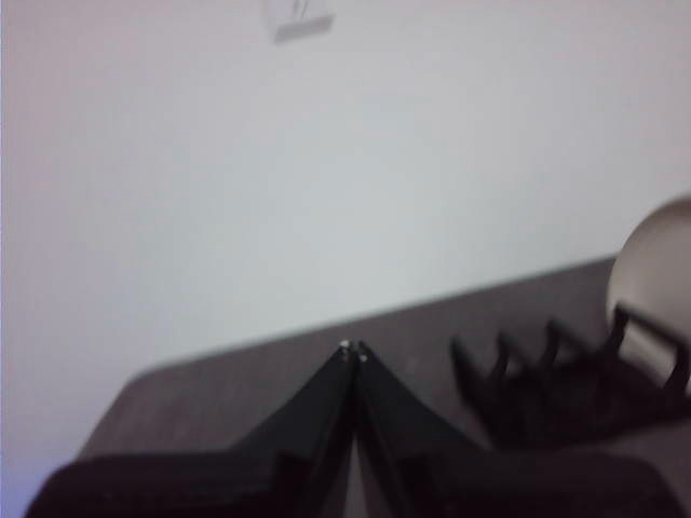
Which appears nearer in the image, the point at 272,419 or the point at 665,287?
the point at 272,419

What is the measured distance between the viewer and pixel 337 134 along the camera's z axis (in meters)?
0.769

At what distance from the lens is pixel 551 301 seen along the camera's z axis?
755 mm

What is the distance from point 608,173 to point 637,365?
16.45 inches

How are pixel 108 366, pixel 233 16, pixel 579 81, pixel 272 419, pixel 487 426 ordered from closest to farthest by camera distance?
pixel 272 419
pixel 487 426
pixel 233 16
pixel 579 81
pixel 108 366

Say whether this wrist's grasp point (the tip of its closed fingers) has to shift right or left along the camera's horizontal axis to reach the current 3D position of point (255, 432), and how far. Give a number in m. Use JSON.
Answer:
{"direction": "left", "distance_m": 0.017}

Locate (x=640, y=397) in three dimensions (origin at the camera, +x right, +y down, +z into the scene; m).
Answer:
(0.277, 0.133, 0.475)

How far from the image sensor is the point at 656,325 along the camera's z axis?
0.466 meters

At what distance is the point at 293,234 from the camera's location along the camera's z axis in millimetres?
808

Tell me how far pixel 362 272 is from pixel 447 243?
155 millimetres

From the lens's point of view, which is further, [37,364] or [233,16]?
[37,364]

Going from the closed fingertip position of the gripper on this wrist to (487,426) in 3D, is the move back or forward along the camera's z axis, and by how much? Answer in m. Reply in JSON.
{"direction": "forward", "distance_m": 0.370}

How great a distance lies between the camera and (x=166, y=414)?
692mm

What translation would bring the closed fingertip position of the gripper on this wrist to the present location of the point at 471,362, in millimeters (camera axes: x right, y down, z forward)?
(122, 80, 376)

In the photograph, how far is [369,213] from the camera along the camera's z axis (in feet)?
2.655

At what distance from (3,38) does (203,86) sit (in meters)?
0.287

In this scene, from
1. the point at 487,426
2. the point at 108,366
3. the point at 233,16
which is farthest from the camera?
the point at 108,366

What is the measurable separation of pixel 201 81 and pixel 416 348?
508 millimetres

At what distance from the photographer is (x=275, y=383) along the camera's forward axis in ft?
2.324

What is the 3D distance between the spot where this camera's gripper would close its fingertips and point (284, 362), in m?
0.653

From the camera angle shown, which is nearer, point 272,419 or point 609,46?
point 272,419

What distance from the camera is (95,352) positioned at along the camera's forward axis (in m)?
0.820

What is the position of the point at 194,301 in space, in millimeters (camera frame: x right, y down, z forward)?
(-265, 70, 821)

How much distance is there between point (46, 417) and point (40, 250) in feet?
0.958

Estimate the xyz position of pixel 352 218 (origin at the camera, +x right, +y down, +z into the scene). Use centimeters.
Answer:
(-0.2, -6.8, 81.0)

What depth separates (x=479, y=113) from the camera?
2.543 ft

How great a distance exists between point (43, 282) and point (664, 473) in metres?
0.854
